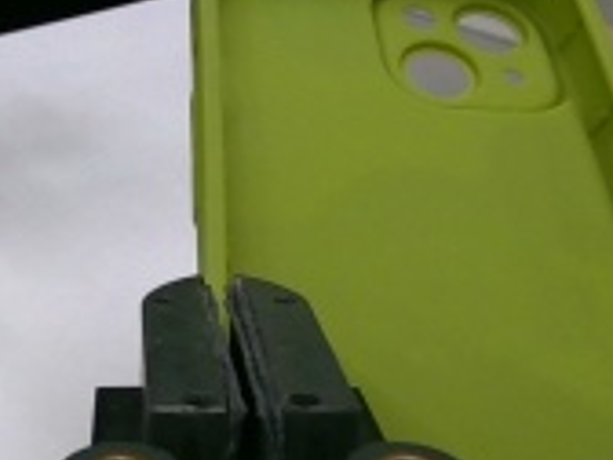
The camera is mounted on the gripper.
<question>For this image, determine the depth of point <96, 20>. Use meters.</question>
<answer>Roughly 0.561 m.</answer>
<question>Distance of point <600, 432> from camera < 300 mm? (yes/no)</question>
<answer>Yes.</answer>
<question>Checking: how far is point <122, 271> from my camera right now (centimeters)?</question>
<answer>Somewhere near 30.3 cm.</answer>
